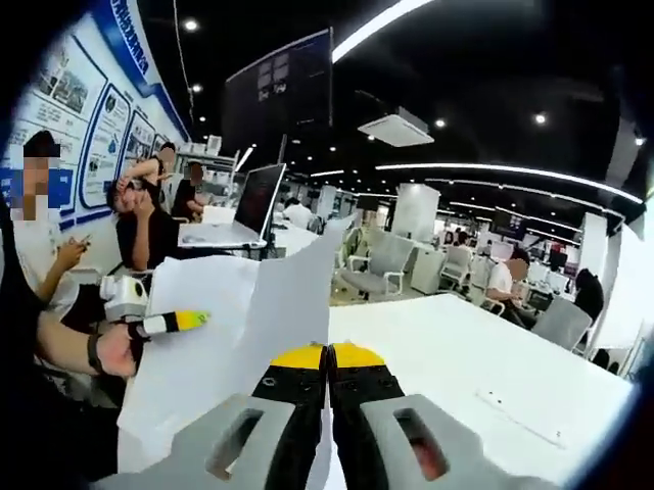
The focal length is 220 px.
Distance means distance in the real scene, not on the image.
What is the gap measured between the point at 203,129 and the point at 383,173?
4.556 metres

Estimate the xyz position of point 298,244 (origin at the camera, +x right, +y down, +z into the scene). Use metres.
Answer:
(-0.275, -0.037, 2.080)

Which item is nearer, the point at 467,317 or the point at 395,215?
the point at 467,317

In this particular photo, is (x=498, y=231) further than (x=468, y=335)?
Yes

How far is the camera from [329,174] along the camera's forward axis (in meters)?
4.802

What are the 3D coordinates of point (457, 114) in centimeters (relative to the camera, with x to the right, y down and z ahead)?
(185.3, -190.6, 222.0)

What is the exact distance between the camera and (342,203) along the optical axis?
190.32 inches

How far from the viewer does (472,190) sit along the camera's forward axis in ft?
15.135

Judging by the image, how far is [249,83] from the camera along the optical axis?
0.621 metres

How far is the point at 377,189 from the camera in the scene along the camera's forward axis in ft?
16.591

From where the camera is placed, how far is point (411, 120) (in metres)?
2.549

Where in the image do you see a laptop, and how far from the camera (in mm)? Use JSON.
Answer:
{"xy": [255, 199], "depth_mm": 713}

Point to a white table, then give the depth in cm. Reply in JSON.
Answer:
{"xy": [491, 357], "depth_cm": 40.2}

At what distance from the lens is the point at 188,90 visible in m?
2.298

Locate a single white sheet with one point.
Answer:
(296, 296)

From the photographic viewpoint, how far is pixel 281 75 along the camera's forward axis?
1.756 feet

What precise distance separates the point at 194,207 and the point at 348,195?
11.092 ft

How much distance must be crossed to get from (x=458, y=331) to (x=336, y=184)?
4652 millimetres

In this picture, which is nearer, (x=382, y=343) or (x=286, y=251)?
(x=382, y=343)

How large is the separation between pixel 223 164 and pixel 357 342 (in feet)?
15.208
